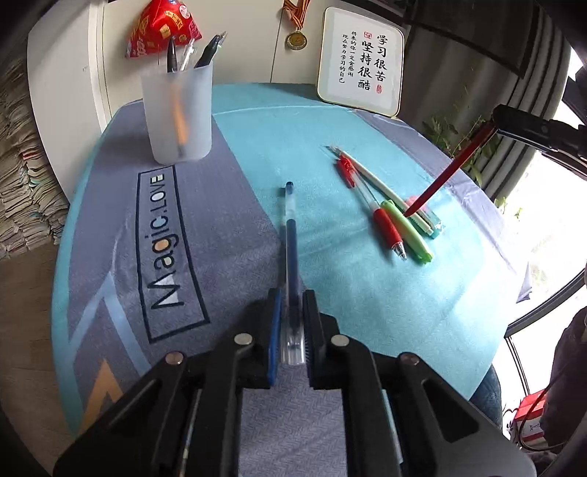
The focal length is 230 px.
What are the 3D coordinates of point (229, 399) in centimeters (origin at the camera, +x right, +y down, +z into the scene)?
(-1.8, 4.4, 4.9)

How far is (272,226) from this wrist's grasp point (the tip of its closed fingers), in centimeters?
5.7

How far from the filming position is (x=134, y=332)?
3.78 inches

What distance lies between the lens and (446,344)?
0.406ft

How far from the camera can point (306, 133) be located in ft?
0.883

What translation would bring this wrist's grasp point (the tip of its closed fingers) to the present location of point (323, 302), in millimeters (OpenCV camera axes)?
(18, 4, 3)

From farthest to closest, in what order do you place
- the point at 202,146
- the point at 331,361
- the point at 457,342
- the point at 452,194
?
the point at 452,194
the point at 202,146
the point at 457,342
the point at 331,361

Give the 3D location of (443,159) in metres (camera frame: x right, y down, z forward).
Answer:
(0.279, -0.151, 0.335)

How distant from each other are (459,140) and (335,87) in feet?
1.563

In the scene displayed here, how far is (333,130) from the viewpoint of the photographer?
0.959ft

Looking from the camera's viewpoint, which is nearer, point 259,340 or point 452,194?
point 259,340

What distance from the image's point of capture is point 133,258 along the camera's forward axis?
0.405 feet

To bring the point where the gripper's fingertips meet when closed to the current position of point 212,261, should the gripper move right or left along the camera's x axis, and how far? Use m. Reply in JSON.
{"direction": "left", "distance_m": 0.052}

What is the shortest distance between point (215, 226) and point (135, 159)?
0.474ft

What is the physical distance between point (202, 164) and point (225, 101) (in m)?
0.196

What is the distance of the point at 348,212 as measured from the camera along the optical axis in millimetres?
187

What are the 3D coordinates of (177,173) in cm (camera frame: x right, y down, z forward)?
(-11.0, -6.2, 18.4)

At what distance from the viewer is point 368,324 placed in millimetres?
128

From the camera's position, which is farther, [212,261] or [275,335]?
[212,261]

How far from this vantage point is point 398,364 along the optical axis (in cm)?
6.3

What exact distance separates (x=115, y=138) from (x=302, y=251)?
29.4 centimetres

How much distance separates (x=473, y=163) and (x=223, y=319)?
0.902 metres

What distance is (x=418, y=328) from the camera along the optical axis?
0.130 meters

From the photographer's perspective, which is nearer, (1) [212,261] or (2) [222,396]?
(2) [222,396]

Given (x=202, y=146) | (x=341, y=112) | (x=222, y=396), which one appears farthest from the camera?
(x=341, y=112)

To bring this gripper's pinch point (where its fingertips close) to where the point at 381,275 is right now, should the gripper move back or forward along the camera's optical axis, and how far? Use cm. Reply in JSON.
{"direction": "forward", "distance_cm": 2.3}

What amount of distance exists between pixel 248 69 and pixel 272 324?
0.716 metres
